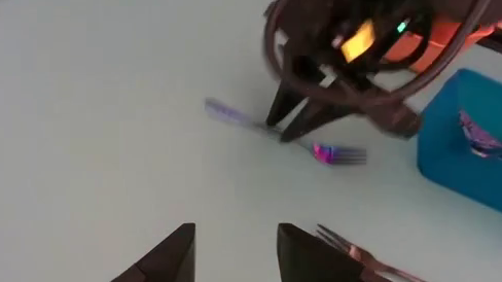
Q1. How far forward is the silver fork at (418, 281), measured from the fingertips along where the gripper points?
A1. 158 mm.

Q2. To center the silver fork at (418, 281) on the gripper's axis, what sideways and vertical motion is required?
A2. 186 mm to the right, 138 mm down.

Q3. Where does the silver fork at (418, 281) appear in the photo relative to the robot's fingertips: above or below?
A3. Below.

